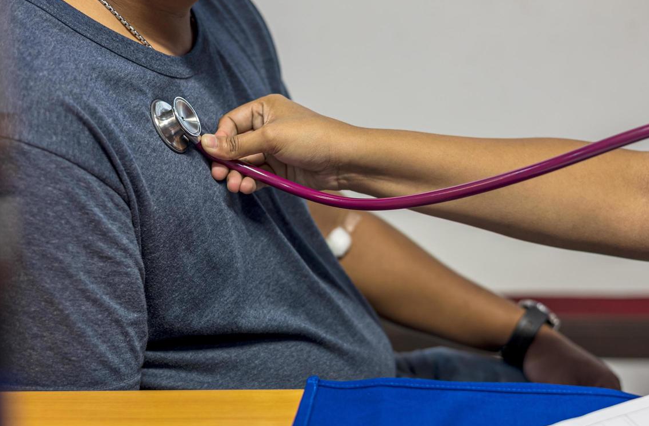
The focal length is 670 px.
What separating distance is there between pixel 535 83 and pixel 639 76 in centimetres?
27

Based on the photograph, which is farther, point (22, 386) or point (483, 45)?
point (483, 45)

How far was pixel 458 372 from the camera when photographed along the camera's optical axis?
1.08m

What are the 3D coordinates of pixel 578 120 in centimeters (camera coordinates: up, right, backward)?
(24, 67, -180)

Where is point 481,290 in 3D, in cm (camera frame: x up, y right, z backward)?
(-13, 27, -117)

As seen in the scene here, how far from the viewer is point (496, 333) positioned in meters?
1.14

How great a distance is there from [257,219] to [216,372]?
197mm

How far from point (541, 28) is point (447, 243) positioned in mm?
618

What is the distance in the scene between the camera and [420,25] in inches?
70.7

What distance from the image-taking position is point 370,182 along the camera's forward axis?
2.77 feet

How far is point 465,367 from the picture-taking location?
3.56ft

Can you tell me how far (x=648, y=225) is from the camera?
2.66ft

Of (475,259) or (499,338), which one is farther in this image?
(475,259)

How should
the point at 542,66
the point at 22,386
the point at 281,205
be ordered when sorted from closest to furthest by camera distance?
the point at 22,386, the point at 281,205, the point at 542,66

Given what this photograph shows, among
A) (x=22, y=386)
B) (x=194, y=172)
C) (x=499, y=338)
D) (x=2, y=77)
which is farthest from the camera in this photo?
(x=499, y=338)

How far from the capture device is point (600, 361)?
112cm

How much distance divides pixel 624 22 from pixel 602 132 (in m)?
0.28

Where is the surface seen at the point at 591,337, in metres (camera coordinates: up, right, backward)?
(-0.27, 0.57, -1.43)

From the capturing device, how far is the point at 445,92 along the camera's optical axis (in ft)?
5.96

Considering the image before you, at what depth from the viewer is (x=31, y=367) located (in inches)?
25.0

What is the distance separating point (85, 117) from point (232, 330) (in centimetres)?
30

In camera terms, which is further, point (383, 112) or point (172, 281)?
point (383, 112)

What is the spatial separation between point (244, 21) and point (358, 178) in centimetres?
40
